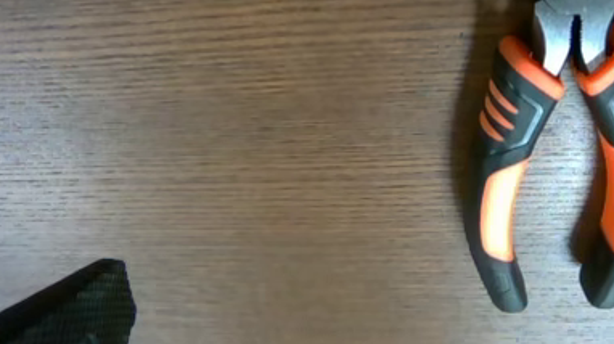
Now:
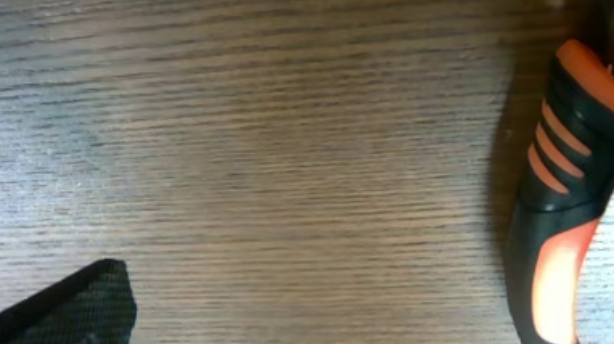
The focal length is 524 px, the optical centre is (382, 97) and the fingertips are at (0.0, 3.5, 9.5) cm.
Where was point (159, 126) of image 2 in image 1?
[212, 89]
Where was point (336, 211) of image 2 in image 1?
[340, 159]
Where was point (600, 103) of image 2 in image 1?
[524, 78]
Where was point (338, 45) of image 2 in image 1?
[347, 33]
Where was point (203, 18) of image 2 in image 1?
[253, 11]
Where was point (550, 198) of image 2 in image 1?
[492, 145]
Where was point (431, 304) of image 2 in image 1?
[408, 237]
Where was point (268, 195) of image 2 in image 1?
[289, 145]
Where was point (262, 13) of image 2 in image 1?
[295, 9]
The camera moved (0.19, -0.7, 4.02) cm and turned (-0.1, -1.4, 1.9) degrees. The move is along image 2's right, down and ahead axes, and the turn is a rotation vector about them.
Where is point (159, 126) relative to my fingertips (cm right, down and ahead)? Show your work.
Same point in image 1: (212, 89)
Lens distortion: small
Without the rotation = (212, 89) rotated by (0.1, 1.4, -1.9) degrees = (226, 94)
Disparity in x = 226 - 159 = 67 px
Pixels from centre = 226 - 382 = -156 px
Depth = (focal length * move right - pixels from centre * move ahead) / disparity = (524 * 0.19 - (-156) * 4.02) / 67 = (99.56 - (-627.12)) / 67 = 726.68 / 67 = 10.8 cm
Right of the camera = (x - centre x) * depth / focal length = (159 - 382) * 10.8 / 524 = -4.6 cm
Down from the camera = (y - centre y) * depth / focal length = (126 - 97) * 10.8 / 524 = 0.6 cm
Offset = (right, down, depth) - fingertips = (-4.6, 0.6, 10.8) - (0.0, 3.5, 9.5) = (-4.6, -2.9, 1.3) cm
If I closed now, would that point be between the fingertips? no
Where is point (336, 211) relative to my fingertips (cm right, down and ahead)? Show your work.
Same point in image 1: (340, 159)
Lens distortion: small
Without the rotation = (340, 159) rotated by (0.1, 1.4, -1.9) degrees = (355, 159)
Disparity in y = 159 - 211 = -52 px
Pixels from centre = 159 - 97 = 62 px
Depth = (focal length * move down - pixels from centre * move ahead) / disparity = (524 * (-0.7) - 62 * 4.02) / (-52) = (-366.8 - 249.24) / (-52) = -616.04 / (-52) = 11.8 cm
Right of the camera = (x - centre x) * depth / focal length = (336 - 382) * 11.8 / 524 = -1.0 cm
Down from the camera = (y - centre y) * depth / focal length = (211 - 97) * 11.8 / 524 = 2.6 cm
Offset = (right, down, depth) - fingertips = (-1.0, 2.6, 11.8) - (0.0, 3.5, 9.5) = (-1.0, -0.9, 2.3) cm
If I closed now, would that point be between the fingertips? no
